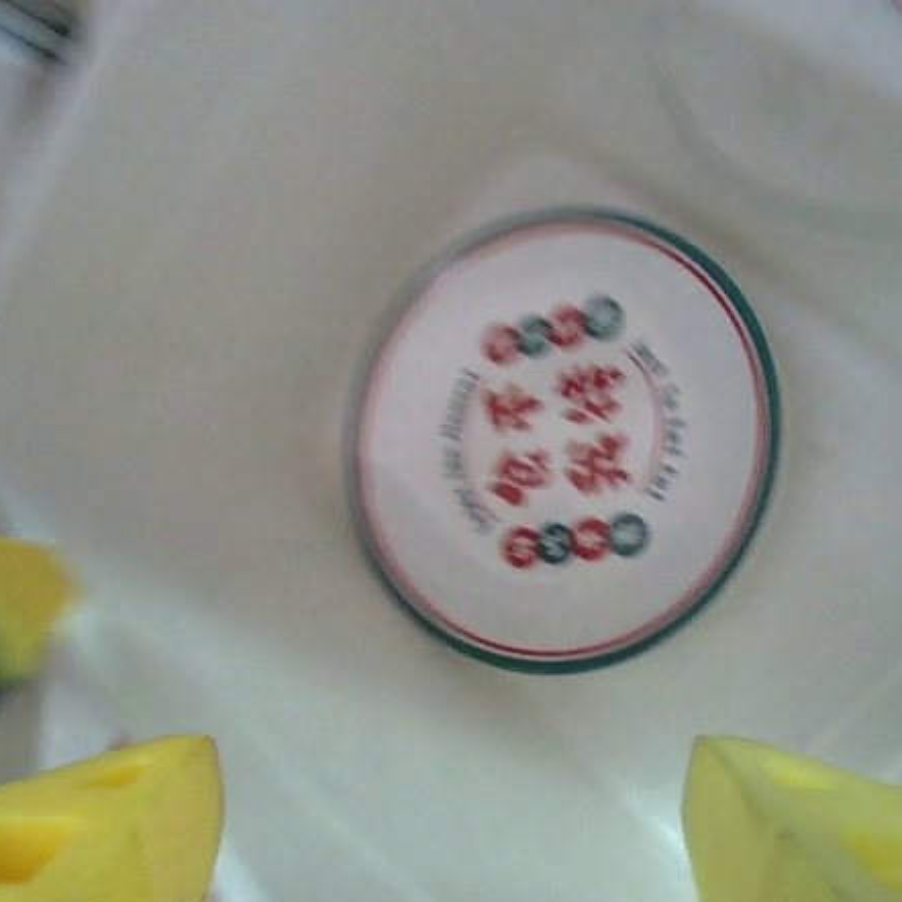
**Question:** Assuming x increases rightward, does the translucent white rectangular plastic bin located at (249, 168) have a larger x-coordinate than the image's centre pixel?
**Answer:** no

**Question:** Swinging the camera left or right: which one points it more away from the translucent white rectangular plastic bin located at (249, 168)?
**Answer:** right

